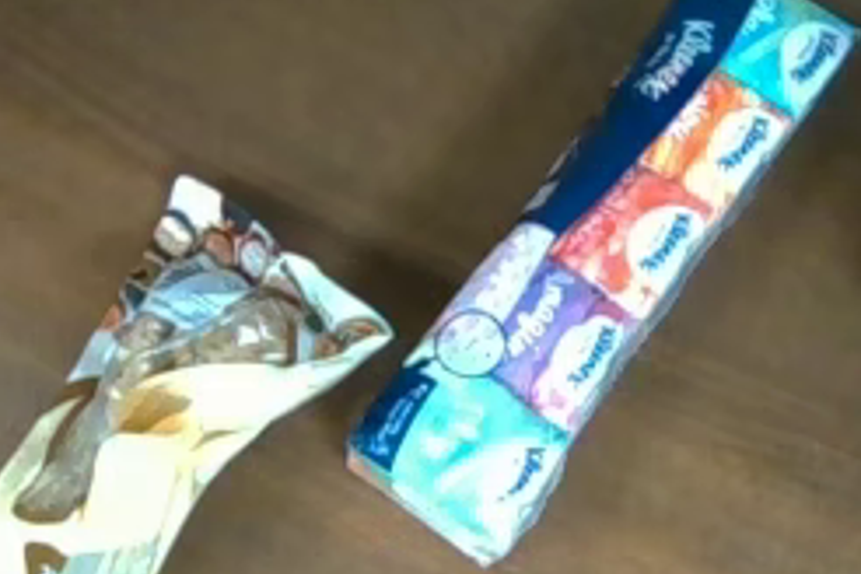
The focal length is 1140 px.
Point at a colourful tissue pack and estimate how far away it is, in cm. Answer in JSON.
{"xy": [467, 432], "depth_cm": 41.9}
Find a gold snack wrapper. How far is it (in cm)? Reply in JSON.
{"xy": [236, 334], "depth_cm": 43.1}
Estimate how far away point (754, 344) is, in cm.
49.6
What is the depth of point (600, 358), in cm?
43.1
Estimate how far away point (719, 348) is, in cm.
49.5
